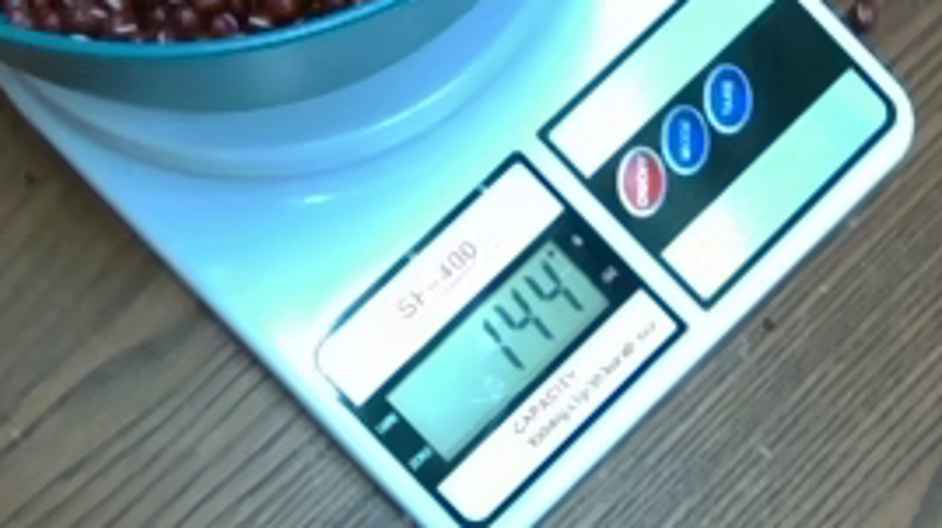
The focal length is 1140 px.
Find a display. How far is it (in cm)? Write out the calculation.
Pixel: (523, 326)
Opposite edges: (417, 430), (578, 270)
Size in the image = sqrt((578 - 417)^2 + (430 - 270)^2) = 227 px
Physical size: about 5.1 cm
Depth = focal length * physical size / size in the image = 1140 * 5.1 / 227 = 25.6 cm
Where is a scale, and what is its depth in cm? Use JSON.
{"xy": [481, 239], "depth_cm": 25.5}
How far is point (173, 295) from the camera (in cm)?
27.4
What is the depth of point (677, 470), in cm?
26.7
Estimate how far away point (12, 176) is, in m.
0.279
